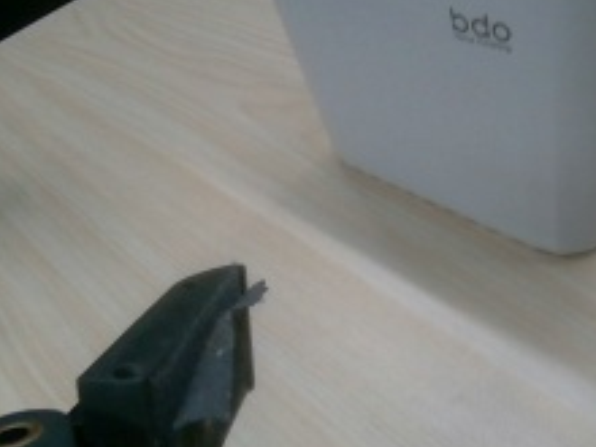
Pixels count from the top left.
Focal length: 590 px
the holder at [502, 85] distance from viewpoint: 17.2 cm.
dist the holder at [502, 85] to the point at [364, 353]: 10.5 cm.
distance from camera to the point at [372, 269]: 23.9 cm.
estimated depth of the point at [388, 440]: 18.7 cm.
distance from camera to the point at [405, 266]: 23.5 cm.
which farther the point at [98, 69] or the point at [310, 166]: The point at [98, 69].
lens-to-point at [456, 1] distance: 16.4 cm.
